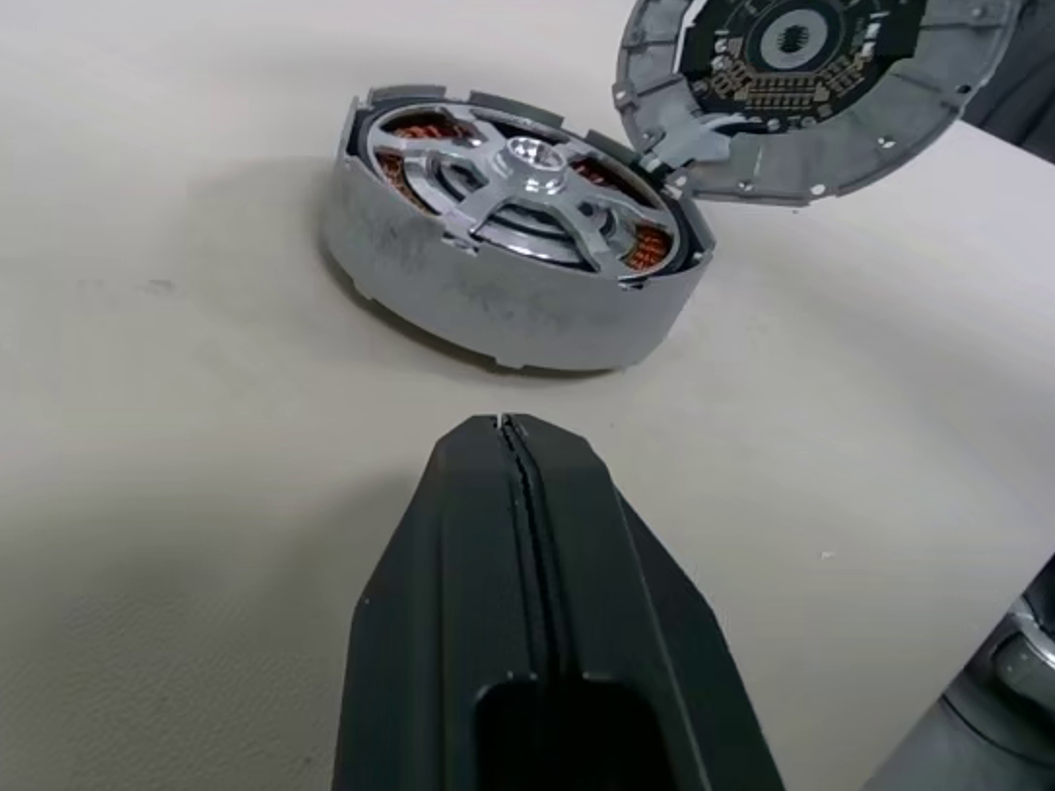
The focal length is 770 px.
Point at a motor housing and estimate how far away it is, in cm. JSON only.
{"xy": [494, 306], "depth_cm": 15.7}
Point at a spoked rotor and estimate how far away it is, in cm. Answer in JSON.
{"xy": [523, 199], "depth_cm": 17.1}
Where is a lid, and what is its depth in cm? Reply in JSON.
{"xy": [805, 34], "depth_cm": 17.3}
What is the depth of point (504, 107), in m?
0.206
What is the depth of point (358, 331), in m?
0.163
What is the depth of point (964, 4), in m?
0.152
